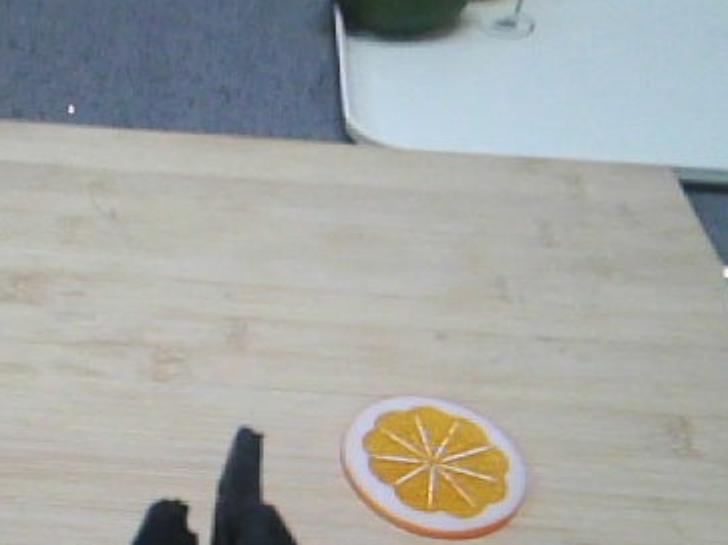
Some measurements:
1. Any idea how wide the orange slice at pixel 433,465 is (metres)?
About 0.057 metres, judging by the image.
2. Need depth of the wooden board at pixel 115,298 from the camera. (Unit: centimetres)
It's about 37.5 centimetres away.
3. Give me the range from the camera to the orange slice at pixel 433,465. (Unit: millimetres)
The depth is 315 millimetres.
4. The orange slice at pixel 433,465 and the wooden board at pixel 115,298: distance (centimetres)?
My estimate is 13.6 centimetres.
